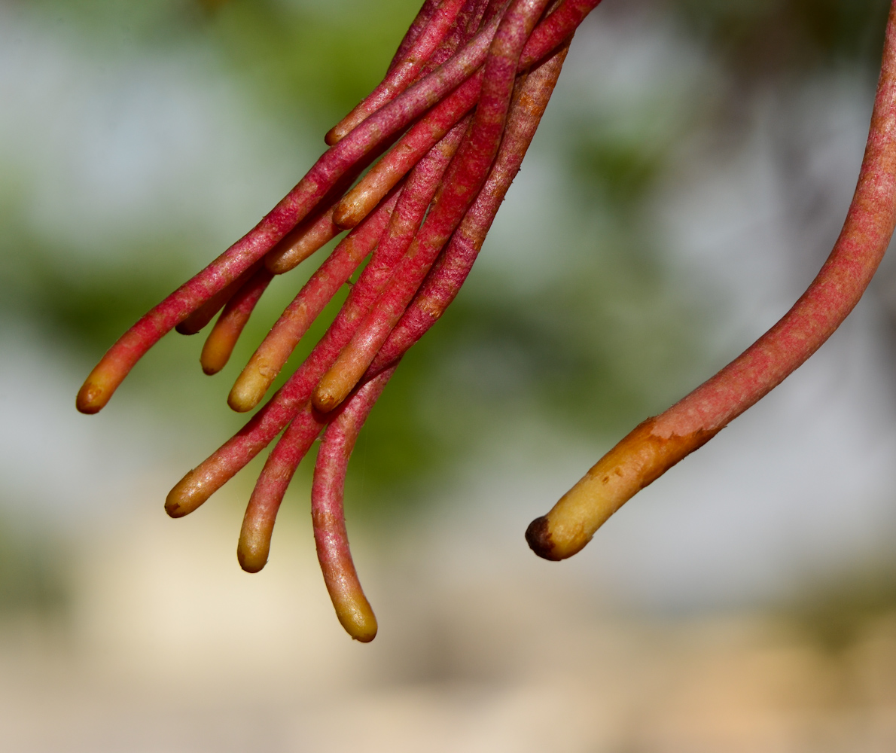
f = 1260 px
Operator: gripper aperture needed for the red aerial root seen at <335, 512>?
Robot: 0.3 cm
